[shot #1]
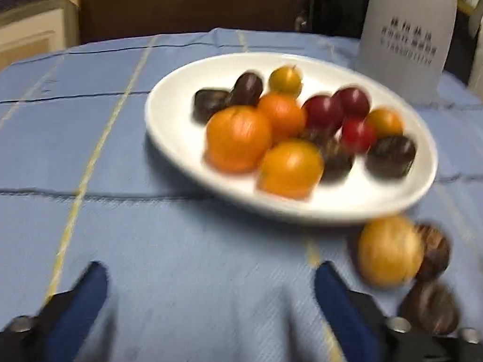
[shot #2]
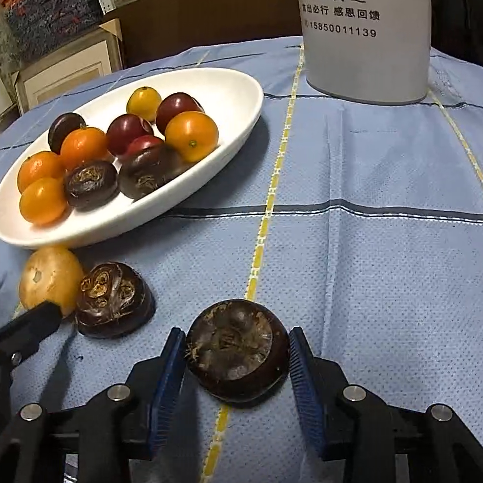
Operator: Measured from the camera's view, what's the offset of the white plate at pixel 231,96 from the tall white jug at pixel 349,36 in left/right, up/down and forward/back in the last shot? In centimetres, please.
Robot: left by 10.3; down by 4.9; forward by 4.6
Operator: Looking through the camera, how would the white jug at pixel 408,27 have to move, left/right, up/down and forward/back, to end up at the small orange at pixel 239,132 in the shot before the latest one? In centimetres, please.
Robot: left by 23.6; down by 17.2; back by 7.8
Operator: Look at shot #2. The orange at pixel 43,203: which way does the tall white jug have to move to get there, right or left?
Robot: left
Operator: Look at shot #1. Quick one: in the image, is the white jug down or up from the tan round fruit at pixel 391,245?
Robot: up
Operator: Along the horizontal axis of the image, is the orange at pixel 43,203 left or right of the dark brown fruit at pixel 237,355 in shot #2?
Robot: left
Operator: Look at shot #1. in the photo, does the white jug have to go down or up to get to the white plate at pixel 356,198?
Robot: down
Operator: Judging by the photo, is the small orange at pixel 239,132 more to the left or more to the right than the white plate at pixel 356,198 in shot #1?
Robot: left
